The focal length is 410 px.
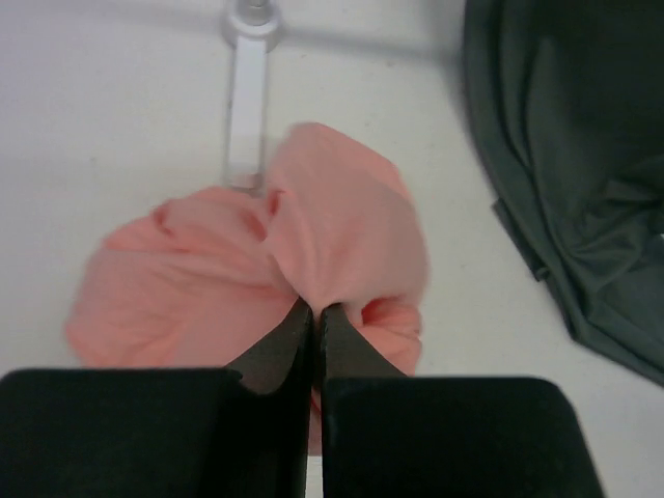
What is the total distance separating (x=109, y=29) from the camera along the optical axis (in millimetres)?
400

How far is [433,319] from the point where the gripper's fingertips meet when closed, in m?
0.274

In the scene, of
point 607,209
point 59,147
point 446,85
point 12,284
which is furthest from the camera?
point 446,85

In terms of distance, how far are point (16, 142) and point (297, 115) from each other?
25.8 cm

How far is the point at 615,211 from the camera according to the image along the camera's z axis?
0.425 m

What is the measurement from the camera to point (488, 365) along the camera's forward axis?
0.400 metres

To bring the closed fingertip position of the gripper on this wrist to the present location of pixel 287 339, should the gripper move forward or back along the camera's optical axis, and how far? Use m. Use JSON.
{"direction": "back", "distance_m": 0.050}

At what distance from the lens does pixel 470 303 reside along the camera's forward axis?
1.350 ft

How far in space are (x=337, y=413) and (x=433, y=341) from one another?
381 mm

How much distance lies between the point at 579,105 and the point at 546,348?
0.849 ft

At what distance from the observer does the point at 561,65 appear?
1.392 ft

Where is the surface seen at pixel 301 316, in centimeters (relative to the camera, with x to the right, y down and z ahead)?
(-1.1, 1.9, 11.6)

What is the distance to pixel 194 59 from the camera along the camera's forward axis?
411mm

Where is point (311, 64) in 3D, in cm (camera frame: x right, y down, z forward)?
(-2.9, -20.3, 43.7)

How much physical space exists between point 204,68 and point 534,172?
369mm

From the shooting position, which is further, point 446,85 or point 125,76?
point 446,85

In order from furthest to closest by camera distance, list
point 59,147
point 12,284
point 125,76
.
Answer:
point 125,76
point 59,147
point 12,284

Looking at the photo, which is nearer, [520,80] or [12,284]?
[12,284]

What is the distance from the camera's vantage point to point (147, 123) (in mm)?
386

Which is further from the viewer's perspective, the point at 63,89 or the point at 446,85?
the point at 446,85

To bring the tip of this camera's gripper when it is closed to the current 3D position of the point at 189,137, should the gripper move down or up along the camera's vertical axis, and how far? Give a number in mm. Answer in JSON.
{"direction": "up", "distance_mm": 136}

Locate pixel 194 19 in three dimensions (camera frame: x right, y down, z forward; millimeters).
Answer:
(-152, -245, 421)

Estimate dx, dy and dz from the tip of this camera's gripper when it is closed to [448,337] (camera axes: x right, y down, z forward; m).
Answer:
(0.117, 0.060, 0.251)

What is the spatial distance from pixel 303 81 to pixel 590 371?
1.420 ft

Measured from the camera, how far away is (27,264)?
0.339 meters

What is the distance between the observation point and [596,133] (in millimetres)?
428

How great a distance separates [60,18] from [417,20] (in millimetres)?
380
